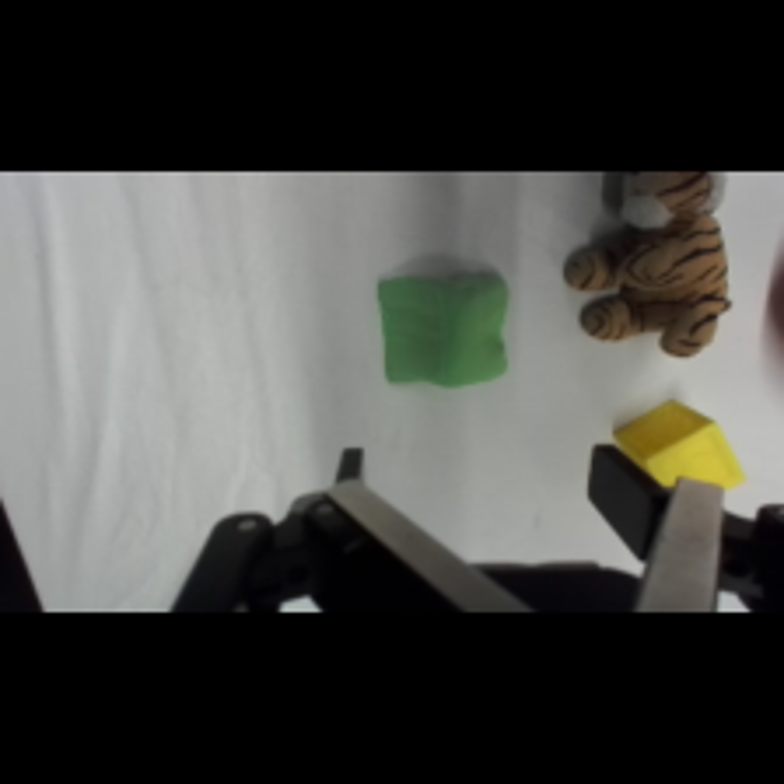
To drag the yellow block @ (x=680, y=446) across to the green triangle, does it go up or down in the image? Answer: up
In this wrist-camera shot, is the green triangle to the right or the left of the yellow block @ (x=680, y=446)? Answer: left
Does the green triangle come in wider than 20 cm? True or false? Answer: false
